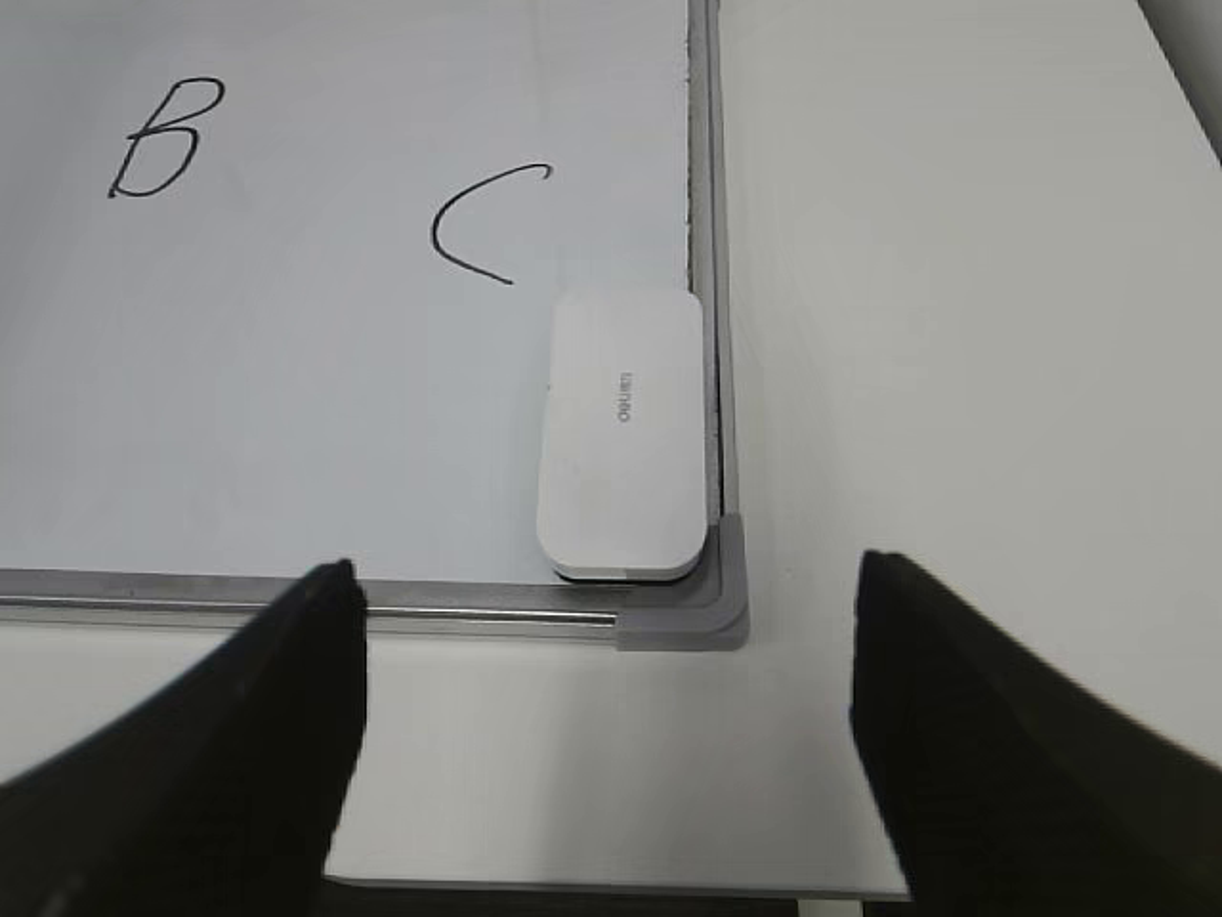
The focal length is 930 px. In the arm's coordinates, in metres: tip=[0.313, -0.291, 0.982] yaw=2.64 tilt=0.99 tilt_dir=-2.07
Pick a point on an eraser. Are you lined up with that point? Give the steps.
Eraser: at (621, 430)
Where the gripper would land if lowered straight down: (601, 856)
Offset right in the picture ~ 0.009 m
Offset up in the picture ~ 0.143 m
Picture right, in the arm's axes = (cos(yaw), sin(yaw)) = (cos(2.64), sin(2.64)) = (-0.877, 0.481)
Picture up, in the arm's axes = (-sin(yaw), cos(yaw)) = (-0.481, -0.877)
Move = offset right * picture right + offset up * picture up = 0.009 * (-0.877, 0.481) + 0.143 * (-0.481, -0.877) = (-0.077, -0.121) m
Goal = tip + move = (0.313, -0.291) + (-0.077, -0.121) = (0.236, -0.412) m
Length of the move = sqrt((-0.077)**2 + (-0.121)**2) = 0.143 m
Lined up (within 0.02 m)? 0.143 >= 0.02, so no
